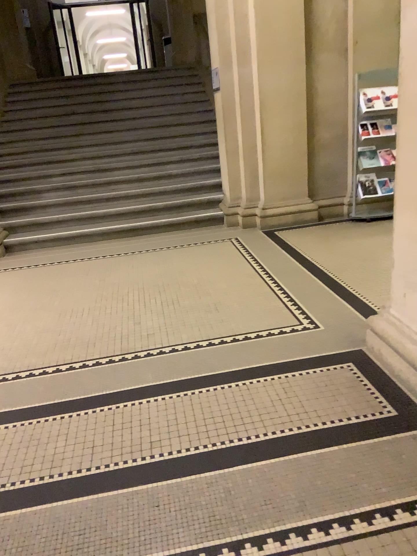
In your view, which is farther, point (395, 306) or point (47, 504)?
point (395, 306)

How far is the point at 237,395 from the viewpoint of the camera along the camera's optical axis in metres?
2.39

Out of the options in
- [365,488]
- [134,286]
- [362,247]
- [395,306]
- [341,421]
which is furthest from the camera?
[362,247]

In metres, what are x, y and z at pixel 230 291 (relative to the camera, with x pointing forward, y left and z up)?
(3.74, -0.18, -0.16)

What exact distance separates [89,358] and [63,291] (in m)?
1.37

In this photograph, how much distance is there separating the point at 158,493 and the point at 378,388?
118cm

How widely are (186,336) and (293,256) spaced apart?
176 centimetres

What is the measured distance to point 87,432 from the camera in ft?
7.29

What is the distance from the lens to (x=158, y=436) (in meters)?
2.14

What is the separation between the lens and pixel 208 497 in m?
1.78

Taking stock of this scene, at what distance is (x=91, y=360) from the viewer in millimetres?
2891

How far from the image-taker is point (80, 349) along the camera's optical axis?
3.04 meters

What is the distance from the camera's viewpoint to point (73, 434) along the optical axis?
87.2 inches

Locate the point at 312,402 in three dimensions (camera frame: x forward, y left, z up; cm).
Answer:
(227, -52, -64)

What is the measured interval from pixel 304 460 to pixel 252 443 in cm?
24

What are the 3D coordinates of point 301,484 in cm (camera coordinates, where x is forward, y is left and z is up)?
(179, -37, -83)

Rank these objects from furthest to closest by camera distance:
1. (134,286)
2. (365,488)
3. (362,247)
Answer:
(362,247) > (134,286) > (365,488)

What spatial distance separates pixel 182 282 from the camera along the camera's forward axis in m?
4.04

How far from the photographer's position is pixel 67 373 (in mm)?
2770

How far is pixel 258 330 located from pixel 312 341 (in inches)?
14.9

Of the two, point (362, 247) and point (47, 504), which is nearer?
point (47, 504)

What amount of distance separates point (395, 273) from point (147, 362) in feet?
4.93

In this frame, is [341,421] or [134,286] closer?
[341,421]
